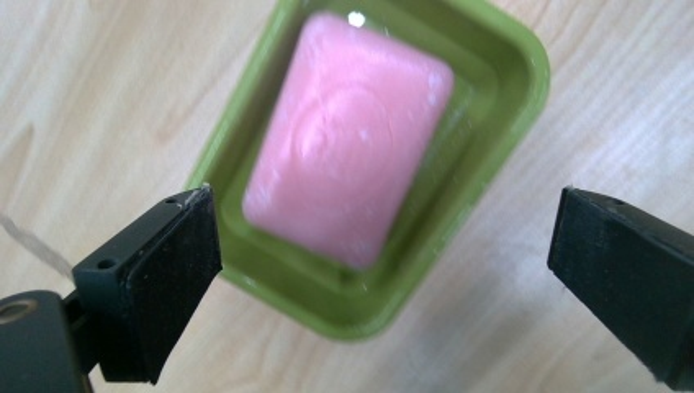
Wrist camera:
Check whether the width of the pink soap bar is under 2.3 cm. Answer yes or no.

no

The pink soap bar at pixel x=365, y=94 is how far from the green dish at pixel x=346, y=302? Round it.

9 cm

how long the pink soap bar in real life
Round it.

7 cm

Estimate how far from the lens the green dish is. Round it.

15 cm

